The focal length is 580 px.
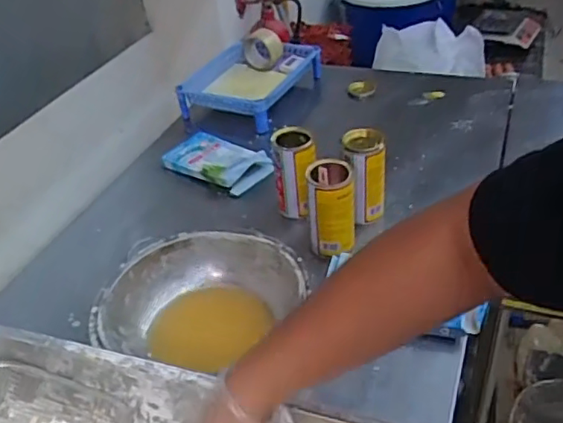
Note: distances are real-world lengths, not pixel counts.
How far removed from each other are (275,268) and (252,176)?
324 mm

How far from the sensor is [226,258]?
0.807 m

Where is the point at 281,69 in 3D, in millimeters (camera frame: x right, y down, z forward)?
(1, -335, 1383)

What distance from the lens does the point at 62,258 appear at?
3.175ft

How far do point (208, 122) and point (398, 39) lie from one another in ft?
2.664

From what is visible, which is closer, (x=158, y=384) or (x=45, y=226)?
(x=158, y=384)

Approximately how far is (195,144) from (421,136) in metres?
0.448

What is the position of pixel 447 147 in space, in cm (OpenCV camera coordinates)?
(31.5, -12.1, 111.3)

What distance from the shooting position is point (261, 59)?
142.5 centimetres

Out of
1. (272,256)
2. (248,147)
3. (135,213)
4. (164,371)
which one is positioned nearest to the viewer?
(164,371)

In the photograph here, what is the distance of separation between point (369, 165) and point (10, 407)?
581 mm

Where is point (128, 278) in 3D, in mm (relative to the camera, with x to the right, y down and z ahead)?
(-203, 89, 776)

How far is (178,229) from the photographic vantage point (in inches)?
40.46

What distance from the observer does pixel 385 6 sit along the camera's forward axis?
251.9 cm

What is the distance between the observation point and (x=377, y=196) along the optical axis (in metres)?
0.938

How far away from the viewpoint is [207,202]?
3.472 ft

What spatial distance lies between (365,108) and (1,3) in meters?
0.826

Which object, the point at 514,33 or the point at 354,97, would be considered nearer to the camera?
the point at 354,97

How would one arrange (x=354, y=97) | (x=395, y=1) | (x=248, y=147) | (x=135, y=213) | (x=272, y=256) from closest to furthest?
(x=272, y=256) < (x=135, y=213) < (x=248, y=147) < (x=354, y=97) < (x=395, y=1)

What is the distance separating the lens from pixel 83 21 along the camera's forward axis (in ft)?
4.609

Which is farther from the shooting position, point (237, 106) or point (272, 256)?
point (237, 106)

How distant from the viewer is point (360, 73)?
1375 millimetres

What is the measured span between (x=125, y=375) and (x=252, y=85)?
0.918 meters
